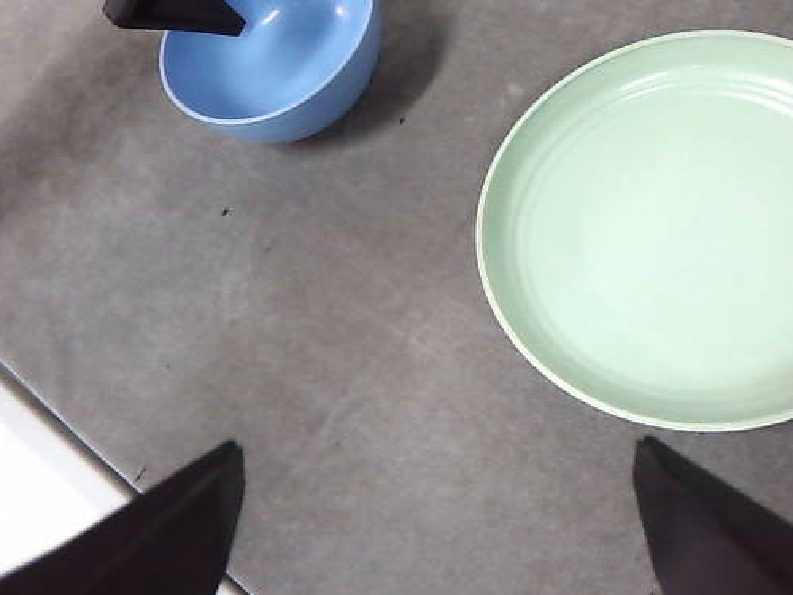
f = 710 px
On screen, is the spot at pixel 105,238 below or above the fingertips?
above
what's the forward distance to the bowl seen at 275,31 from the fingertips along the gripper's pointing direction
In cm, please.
~39.3 centimetres
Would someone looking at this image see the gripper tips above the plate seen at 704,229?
no
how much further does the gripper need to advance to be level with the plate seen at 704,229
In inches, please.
~8.9 inches
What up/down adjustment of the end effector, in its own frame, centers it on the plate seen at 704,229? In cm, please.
2.5 centimetres down
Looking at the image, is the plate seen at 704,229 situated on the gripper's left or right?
right
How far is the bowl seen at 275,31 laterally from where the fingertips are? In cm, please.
10.6 centimetres left
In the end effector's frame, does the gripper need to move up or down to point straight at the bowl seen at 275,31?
up
